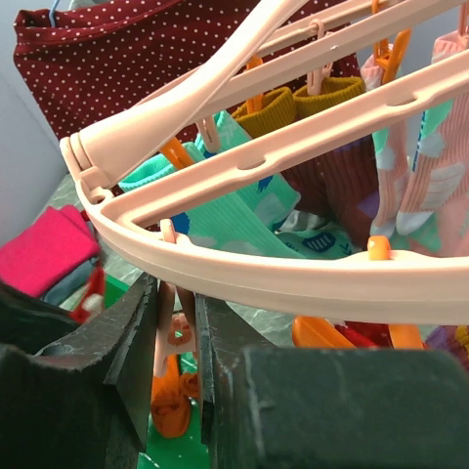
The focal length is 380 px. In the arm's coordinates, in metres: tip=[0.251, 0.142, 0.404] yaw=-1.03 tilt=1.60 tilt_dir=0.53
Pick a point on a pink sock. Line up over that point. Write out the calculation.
Pink sock: pixel (454, 126)
Spot straight below the gripper: (176, 280)
Gap right in the image ≈ 0.206 m
Gap up in the image ≈ 0.227 m
Image right, in the arm's axes = (cos(yaw), sin(yaw)) = (cos(-1.03), sin(-1.03)) = (0.515, -0.857)
Image up, in the arm's axes = (-sin(yaw), cos(yaw)) = (0.857, 0.515)
Move = gap right × image right + gap up × image up = 0.206 × (0.515, -0.857) + 0.227 × (0.857, 0.515) = (0.301, -0.060) m
Target = tip + move = (0.251, 0.142) + (0.301, -0.060) = (0.552, 0.082) m
Distance to move = √(0.301² + (-0.060)²) = 0.307 m
Already lined up (within 0.02 m)? 0.307 ≥ 0.02, so no
